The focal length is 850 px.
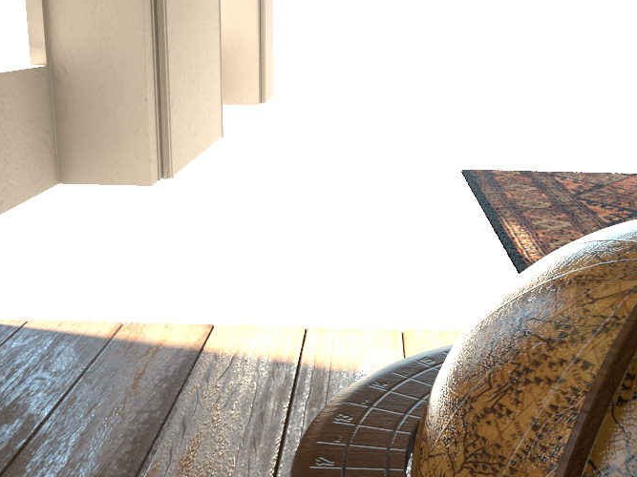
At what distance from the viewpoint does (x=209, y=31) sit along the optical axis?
35.3ft

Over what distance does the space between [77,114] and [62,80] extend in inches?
13.2

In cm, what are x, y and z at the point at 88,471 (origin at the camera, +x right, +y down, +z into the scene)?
(-85, 87, 317)

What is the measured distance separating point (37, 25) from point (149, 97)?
46.2 inches

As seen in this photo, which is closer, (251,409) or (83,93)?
(251,409)

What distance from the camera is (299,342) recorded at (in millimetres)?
4422

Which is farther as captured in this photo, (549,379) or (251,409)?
(251,409)

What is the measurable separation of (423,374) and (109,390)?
8.32ft

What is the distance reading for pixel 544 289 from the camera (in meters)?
1.16

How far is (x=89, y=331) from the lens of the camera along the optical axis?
4.57 m

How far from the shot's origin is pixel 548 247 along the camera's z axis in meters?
6.23

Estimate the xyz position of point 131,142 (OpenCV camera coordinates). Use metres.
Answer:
(-1.81, -0.93, 8.33)

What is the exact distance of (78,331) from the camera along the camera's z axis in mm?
4570

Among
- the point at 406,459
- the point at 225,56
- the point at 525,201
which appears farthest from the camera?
the point at 225,56

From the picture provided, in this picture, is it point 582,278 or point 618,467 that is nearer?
point 618,467

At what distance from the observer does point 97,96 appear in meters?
8.23

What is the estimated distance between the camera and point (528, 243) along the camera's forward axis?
20.7 feet

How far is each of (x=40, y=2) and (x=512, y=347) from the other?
25.4 ft

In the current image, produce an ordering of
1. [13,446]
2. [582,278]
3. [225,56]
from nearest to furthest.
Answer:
1. [582,278]
2. [13,446]
3. [225,56]

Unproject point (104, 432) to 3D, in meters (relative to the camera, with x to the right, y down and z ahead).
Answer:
(-0.87, 0.79, 3.47)

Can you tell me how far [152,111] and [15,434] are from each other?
537 centimetres

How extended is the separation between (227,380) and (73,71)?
514cm

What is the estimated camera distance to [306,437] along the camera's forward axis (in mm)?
1388
